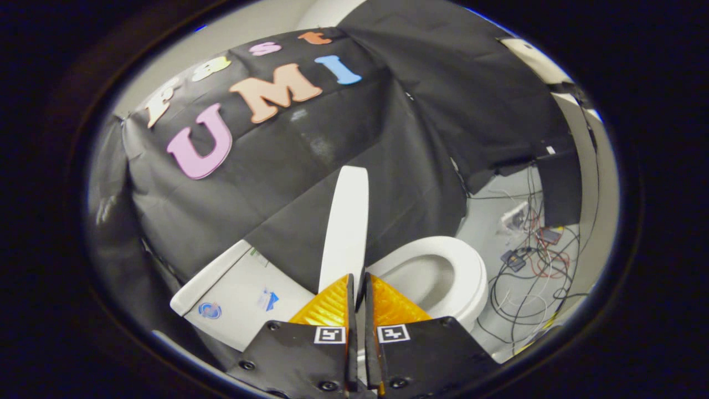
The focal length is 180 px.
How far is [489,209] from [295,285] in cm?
105.1

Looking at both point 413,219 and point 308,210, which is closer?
point 308,210

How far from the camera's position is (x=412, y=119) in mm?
865

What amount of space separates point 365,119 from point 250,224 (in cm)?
72.9

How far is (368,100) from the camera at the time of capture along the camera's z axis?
30.43 inches

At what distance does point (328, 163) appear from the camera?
0.710m

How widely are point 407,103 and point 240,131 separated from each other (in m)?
0.881

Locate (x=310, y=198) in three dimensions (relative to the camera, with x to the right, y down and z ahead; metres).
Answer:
(-0.184, -0.039, 0.684)

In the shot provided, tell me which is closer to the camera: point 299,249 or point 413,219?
point 299,249

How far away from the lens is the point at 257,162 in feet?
1.937

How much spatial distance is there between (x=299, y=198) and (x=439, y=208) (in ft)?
2.278

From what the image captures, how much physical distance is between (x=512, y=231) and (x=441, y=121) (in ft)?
2.607

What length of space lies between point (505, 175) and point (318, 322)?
4.431 feet

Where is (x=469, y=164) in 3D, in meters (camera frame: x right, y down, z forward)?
(0.698, -0.304, 0.951)

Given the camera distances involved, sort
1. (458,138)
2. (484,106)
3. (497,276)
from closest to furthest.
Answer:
1. (497,276)
2. (484,106)
3. (458,138)

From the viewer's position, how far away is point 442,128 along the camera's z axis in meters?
0.901

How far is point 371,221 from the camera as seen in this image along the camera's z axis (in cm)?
78.3

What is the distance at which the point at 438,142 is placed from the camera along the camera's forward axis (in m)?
0.921

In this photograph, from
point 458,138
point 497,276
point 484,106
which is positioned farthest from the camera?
point 458,138

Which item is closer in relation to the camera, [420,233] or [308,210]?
[308,210]

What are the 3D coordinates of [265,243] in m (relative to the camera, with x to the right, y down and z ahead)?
(-0.353, 0.157, 0.613)

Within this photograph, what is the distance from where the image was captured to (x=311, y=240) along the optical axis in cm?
68.6

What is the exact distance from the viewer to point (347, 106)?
0.724 metres
